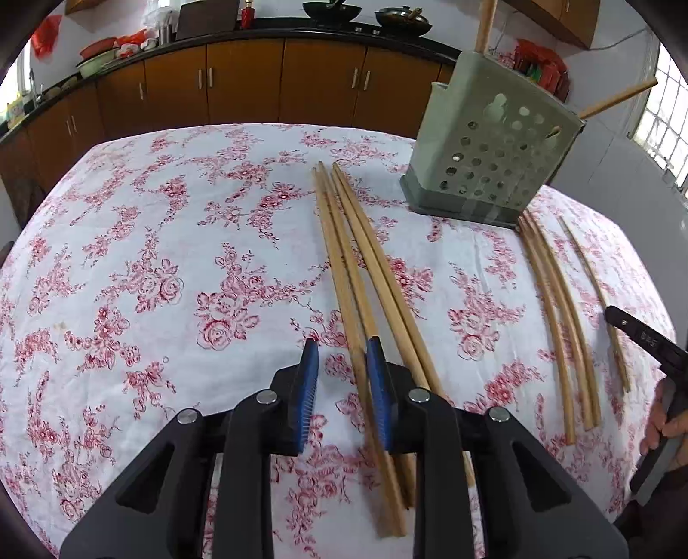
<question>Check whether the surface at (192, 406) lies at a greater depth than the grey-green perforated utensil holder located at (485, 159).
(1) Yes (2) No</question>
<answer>(2) No</answer>
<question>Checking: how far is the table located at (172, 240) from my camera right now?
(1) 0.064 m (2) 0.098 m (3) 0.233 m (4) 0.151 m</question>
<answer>(4) 0.151 m</answer>
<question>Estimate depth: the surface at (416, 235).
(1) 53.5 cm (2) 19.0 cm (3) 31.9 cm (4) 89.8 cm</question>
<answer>(2) 19.0 cm</answer>
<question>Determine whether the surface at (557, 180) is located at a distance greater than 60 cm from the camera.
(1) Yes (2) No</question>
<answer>(1) Yes</answer>
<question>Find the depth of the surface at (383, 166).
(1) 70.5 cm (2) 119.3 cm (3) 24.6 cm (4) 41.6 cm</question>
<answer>(3) 24.6 cm</answer>
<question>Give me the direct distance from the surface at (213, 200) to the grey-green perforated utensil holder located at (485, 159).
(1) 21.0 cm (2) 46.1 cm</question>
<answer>(1) 21.0 cm</answer>
